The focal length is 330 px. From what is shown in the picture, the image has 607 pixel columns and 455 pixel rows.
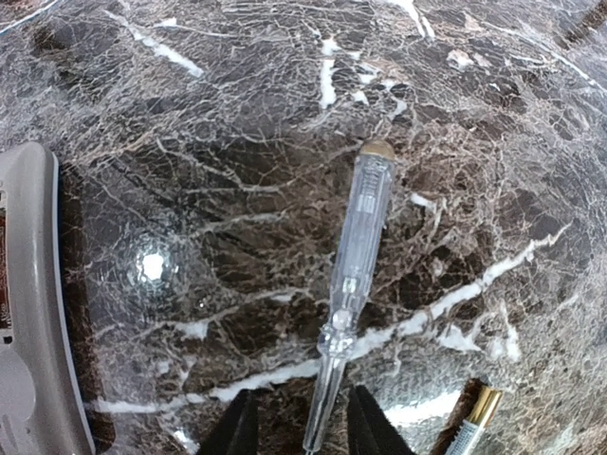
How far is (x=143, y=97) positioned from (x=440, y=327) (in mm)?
151

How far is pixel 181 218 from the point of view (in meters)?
0.112

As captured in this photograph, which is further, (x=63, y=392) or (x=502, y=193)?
(x=502, y=193)

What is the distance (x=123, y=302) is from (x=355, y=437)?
0.090 m

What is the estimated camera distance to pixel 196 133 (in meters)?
0.118

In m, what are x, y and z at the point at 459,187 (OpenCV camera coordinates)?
(0.066, -0.017, 0.120)

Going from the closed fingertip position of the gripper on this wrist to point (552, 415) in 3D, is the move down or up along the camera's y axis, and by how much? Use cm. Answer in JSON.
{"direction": "down", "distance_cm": 3.5}

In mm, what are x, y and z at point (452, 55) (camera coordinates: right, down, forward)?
(78, -86, 133)

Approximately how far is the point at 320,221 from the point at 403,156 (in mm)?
43

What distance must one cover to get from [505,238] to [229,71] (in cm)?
13.5

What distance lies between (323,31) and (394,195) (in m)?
0.083

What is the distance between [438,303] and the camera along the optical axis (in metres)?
0.111

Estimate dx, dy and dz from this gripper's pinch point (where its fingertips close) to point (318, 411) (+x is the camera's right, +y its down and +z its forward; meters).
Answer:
(0.005, 0.008, 0.007)

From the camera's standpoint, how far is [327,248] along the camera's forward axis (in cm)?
11.3

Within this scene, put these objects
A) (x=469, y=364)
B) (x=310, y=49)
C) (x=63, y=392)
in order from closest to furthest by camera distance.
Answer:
1. (x=63, y=392)
2. (x=469, y=364)
3. (x=310, y=49)

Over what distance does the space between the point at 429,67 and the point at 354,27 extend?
4.0cm

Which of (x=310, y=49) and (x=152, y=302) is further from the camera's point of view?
(x=310, y=49)

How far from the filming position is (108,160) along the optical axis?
0.114 meters

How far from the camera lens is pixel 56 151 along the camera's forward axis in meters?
0.114

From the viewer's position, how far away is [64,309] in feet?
0.337

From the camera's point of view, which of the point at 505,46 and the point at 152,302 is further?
the point at 505,46

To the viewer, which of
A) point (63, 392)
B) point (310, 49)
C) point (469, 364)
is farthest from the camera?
point (310, 49)

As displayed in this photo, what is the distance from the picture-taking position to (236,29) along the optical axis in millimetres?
128

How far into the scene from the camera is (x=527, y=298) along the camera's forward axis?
0.371 feet

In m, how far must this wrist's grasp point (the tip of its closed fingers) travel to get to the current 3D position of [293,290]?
0.037

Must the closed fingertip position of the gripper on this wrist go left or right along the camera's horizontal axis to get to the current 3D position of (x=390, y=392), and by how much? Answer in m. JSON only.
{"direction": "right", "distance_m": 0.032}

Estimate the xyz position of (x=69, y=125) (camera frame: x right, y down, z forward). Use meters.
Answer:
(-0.101, -0.046, 0.116)
